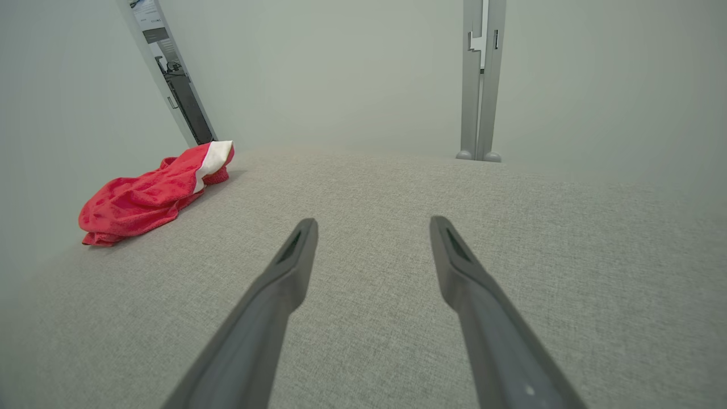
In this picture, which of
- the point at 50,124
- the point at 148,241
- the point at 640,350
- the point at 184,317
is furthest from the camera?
the point at 50,124

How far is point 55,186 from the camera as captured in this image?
650 mm

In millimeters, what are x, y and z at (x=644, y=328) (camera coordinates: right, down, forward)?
(172, 76, 164)

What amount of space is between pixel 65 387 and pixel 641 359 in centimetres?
41.3

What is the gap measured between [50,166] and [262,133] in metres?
0.574

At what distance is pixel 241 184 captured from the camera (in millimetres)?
438

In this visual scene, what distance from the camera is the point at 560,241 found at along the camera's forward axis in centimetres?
23.2

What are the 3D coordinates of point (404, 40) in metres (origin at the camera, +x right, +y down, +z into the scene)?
(0.095, -0.373, 0.638)

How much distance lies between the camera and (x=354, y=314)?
208mm

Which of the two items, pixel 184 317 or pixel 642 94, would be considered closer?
pixel 184 317

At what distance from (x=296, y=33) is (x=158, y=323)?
0.765 meters

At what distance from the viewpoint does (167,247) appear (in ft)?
1.076

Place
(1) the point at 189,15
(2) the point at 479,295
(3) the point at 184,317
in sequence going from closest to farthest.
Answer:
(2) the point at 479,295 < (3) the point at 184,317 < (1) the point at 189,15

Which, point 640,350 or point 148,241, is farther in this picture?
point 148,241

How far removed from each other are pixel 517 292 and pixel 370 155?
12.47 inches

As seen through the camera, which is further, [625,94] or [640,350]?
[625,94]

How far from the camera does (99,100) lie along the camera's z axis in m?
0.694

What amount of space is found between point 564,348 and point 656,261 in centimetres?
11.5

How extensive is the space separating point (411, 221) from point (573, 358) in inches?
6.42

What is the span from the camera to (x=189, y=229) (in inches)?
13.83

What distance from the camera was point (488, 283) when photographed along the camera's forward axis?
0.077 metres

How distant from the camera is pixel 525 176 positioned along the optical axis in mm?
333

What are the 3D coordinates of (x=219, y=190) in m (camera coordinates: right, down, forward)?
(-0.224, -0.021, 0.435)
